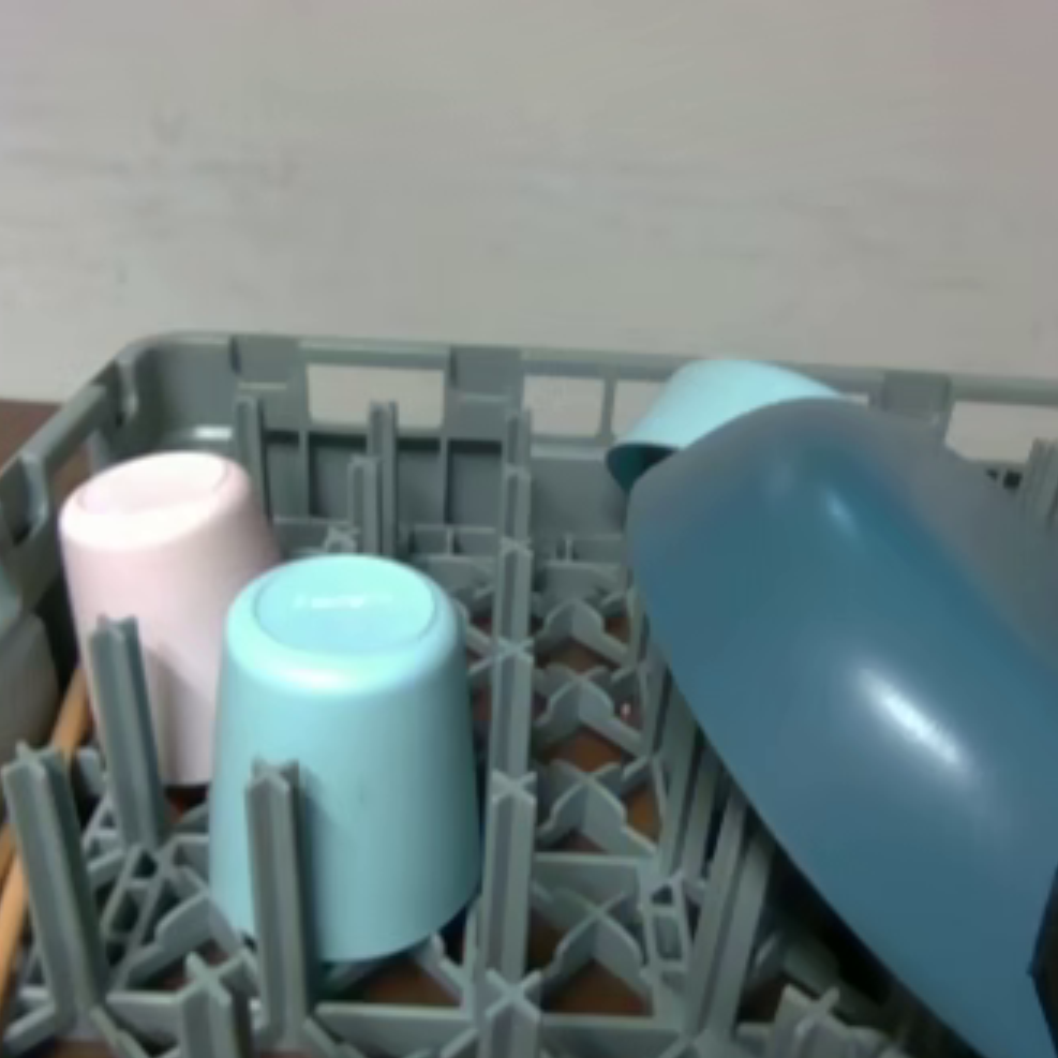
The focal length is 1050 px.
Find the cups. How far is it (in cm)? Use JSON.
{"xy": [345, 757], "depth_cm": 23.7}
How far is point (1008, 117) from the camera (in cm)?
52.7
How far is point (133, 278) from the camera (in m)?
0.589
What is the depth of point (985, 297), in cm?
57.2
